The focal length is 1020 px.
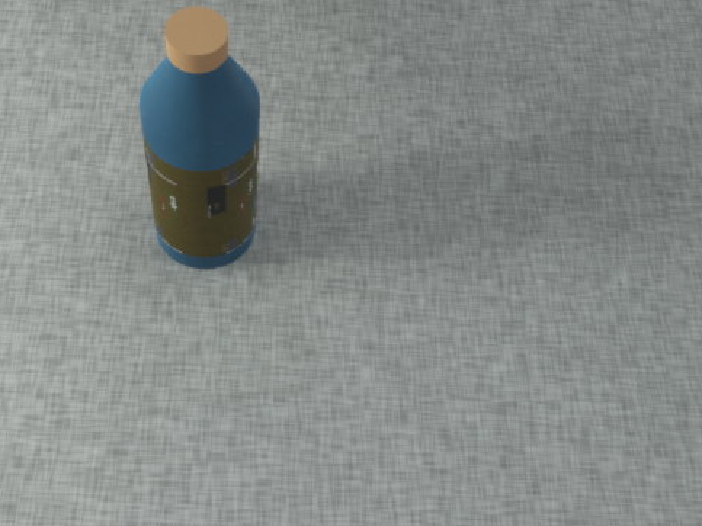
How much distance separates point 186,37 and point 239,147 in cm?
6.9

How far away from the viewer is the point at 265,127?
0.675m

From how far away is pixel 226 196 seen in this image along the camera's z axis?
554 mm

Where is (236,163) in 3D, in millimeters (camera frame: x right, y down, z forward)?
(-61, -52, 533)

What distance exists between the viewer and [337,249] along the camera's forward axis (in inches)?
25.03

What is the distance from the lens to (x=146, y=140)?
0.530 m

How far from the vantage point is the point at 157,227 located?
0.606 m

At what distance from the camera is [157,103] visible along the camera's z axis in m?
0.505

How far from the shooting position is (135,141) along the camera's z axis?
65.9cm

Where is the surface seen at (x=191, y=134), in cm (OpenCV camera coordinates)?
(-8.0, -6.4, 50.6)

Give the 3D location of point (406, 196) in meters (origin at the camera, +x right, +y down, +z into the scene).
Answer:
(0.035, -0.043, 0.660)

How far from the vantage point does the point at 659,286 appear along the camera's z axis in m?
0.646

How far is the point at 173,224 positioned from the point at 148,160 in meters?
0.049

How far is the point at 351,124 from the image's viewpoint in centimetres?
68.4
